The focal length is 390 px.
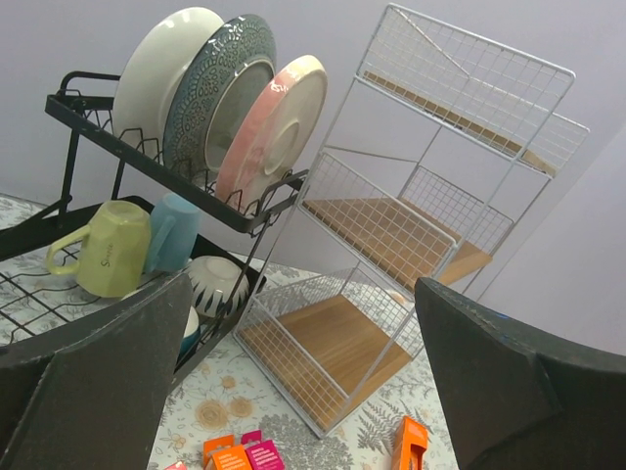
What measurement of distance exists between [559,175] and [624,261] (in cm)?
23.2

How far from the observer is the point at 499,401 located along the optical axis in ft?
0.278

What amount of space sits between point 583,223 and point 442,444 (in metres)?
0.624

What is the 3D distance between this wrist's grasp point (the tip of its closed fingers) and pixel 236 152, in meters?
0.237

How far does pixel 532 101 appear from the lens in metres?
0.739

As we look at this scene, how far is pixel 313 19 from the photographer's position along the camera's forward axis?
2.017 ft

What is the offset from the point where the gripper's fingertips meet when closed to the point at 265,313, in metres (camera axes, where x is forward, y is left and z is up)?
(0.407, 0.056, -0.091)

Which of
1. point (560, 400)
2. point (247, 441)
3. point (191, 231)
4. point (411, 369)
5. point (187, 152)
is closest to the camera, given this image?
point (560, 400)

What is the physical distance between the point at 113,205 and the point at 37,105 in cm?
26.1

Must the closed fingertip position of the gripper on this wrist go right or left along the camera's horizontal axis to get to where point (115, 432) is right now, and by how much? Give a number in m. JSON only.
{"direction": "left", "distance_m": 0.045}

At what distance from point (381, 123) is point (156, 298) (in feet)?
2.241

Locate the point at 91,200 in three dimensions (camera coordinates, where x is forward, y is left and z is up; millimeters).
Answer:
(650, 365, 65)

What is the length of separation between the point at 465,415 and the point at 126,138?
414mm

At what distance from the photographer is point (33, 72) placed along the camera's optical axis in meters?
0.570

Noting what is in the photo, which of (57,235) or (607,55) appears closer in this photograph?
(57,235)

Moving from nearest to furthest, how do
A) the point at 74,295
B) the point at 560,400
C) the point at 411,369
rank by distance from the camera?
the point at 560,400 → the point at 74,295 → the point at 411,369

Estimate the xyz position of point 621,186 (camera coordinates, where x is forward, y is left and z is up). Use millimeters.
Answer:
(824, -688, 113)

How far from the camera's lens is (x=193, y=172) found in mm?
424

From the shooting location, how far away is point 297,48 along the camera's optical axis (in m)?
0.634

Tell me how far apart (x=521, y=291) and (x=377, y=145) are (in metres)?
0.562

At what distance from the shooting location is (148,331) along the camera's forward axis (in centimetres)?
11.0

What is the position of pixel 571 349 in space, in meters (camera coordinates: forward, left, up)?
(0.078, -0.055, -0.023)

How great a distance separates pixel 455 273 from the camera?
48.0cm

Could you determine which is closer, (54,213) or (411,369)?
(54,213)

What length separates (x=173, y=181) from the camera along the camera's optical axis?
0.380 m

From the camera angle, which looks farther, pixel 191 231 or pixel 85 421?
pixel 191 231

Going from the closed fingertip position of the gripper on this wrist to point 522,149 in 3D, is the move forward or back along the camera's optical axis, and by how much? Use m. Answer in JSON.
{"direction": "forward", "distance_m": 0.181}
